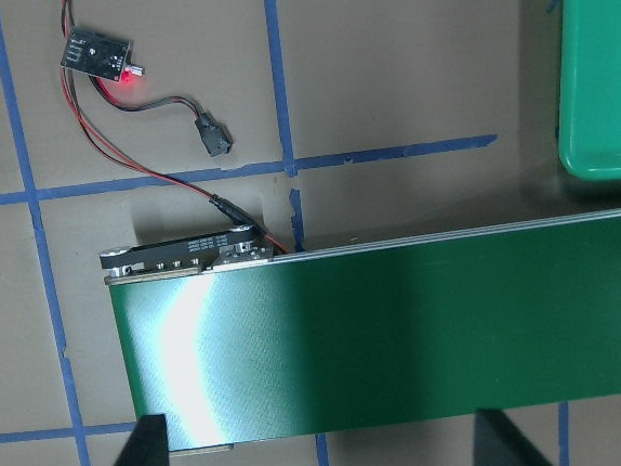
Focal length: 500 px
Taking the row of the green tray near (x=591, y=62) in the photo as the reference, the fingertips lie below it.
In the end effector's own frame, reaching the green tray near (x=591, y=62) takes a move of 25.6 cm to the right, 18.1 cm up and 29.6 cm forward.
